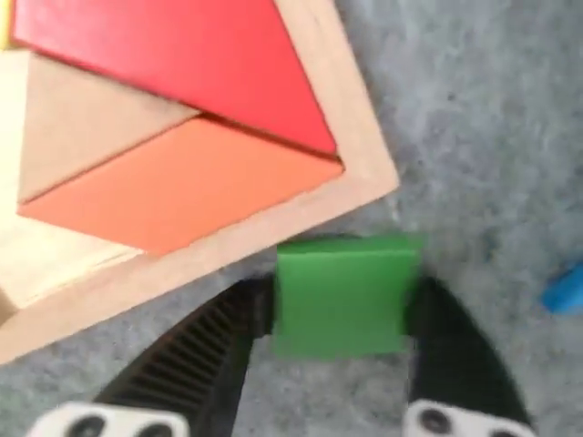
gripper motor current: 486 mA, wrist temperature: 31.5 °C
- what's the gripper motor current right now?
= 486 mA
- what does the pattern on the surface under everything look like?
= mottled grey, a bit like stone
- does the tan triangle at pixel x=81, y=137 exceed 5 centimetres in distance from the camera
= yes
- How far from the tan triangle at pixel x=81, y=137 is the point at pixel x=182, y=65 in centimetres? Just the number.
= 2.8
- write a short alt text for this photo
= a gripper holds a green square beside a wooden tray of colorful puzzle pieces.
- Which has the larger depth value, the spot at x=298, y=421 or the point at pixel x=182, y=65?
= spot at x=298, y=421
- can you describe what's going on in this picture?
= a black gripper is around a green square piece, just outside a wooden tray. the tray holds red, orange and tan pieces, with a bit of yellow at the corner of the view. a bit of something blue shows on the grey surface off to the right.
